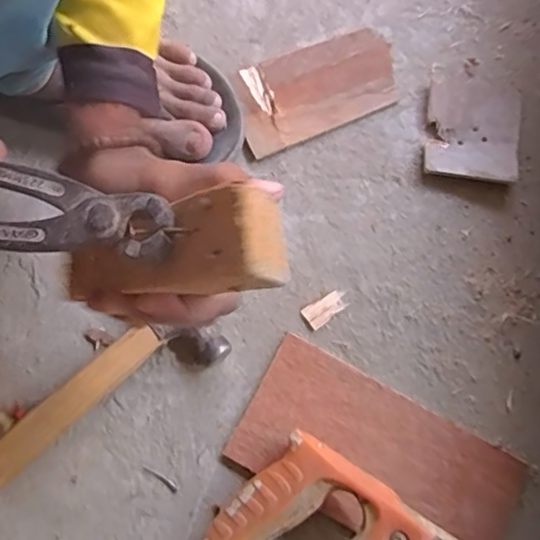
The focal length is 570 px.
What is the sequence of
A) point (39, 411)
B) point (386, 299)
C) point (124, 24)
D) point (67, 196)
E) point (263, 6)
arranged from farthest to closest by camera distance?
point (263, 6) > point (386, 299) > point (39, 411) > point (124, 24) > point (67, 196)

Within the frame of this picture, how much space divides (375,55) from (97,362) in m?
0.356

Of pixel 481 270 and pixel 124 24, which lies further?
pixel 481 270

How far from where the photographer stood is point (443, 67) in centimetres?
51.8

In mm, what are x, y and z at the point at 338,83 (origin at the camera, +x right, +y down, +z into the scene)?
(60, -163, 501)

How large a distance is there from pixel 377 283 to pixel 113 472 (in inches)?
9.83

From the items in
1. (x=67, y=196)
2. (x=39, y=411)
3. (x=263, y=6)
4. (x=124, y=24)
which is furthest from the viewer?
(x=263, y=6)

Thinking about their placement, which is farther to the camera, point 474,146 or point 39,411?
point 474,146

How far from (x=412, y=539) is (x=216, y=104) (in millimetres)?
350

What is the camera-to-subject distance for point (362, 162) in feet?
1.606

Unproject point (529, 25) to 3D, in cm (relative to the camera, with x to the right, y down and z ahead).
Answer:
(23.6, -22.4, 53.6)

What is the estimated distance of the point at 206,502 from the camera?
41.5cm

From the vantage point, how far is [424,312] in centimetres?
45.7

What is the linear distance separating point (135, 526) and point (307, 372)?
6.61 inches

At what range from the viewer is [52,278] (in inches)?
18.23

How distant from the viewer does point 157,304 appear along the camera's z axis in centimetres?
27.3

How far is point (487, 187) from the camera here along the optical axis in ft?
1.592

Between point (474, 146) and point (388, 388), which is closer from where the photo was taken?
point (388, 388)

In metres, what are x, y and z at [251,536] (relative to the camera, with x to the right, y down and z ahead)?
(-0.012, 0.177, 0.382)

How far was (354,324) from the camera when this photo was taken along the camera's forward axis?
45.3 cm

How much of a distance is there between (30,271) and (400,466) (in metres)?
0.326

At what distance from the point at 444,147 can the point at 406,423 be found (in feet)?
0.752

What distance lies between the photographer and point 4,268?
0.458m
